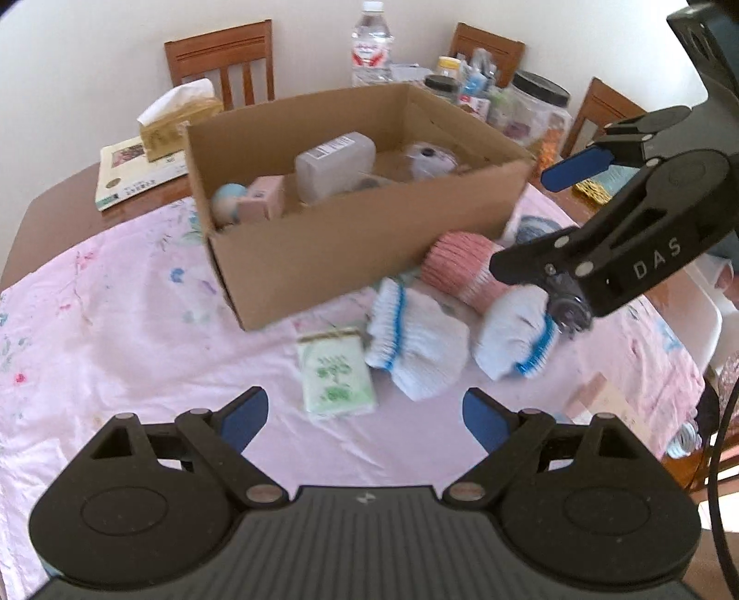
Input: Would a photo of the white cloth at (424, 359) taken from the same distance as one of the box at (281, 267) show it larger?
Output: no
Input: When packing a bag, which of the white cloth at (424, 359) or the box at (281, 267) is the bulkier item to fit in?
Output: the box
